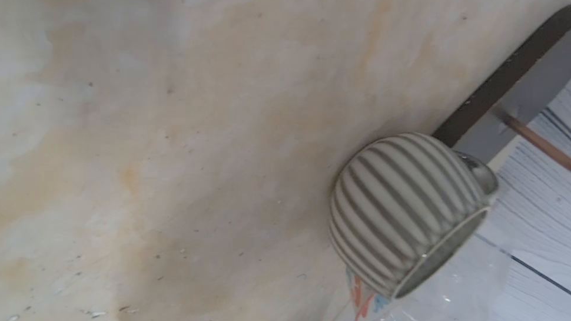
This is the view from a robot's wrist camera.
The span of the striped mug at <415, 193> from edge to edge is 10 cm.
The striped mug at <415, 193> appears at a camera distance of 23 cm.
